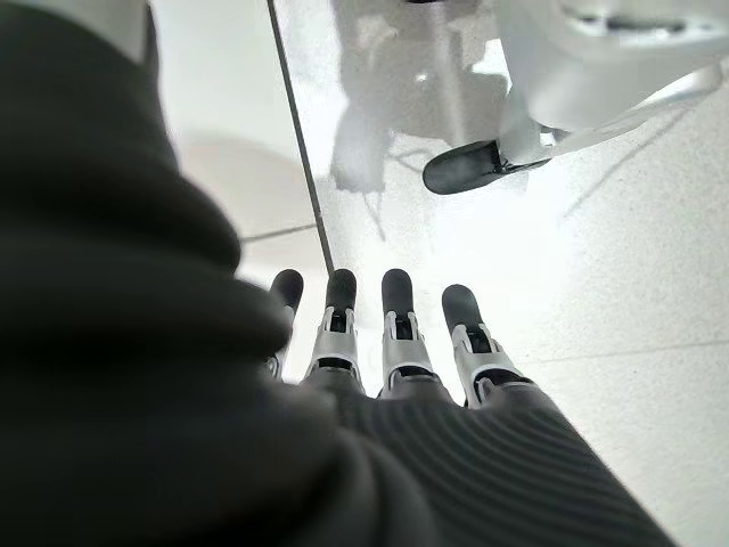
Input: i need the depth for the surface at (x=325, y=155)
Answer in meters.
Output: It's 0.602 meters away.
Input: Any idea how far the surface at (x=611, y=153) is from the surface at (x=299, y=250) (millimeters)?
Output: Somewhere around 489 millimeters.
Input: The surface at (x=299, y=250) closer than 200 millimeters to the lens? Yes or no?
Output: No
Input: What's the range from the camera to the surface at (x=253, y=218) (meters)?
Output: The camera is 0.392 meters from the surface at (x=253, y=218).
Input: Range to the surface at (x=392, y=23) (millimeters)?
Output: Roughly 545 millimeters from the viewpoint.
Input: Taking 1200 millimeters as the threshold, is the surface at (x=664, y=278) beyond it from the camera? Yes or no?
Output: No
